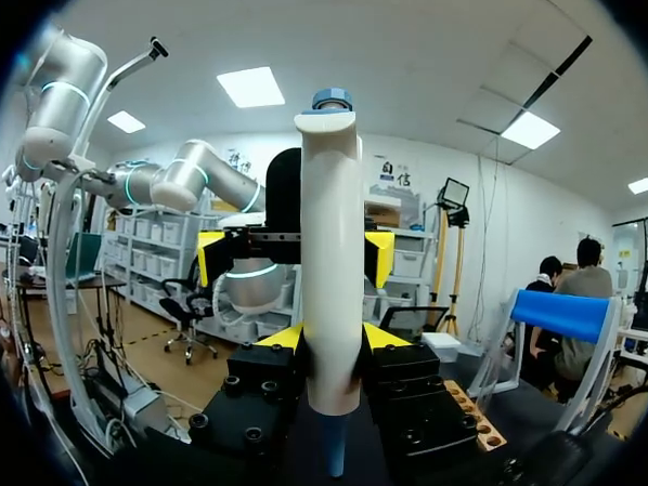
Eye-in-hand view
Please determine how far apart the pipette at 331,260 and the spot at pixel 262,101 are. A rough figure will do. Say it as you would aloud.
Two hundred sixty-four centimetres
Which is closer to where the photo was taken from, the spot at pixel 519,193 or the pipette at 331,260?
The pipette at 331,260
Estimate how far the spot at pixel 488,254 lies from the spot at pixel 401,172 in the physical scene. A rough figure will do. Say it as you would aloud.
One hundred fifty centimetres
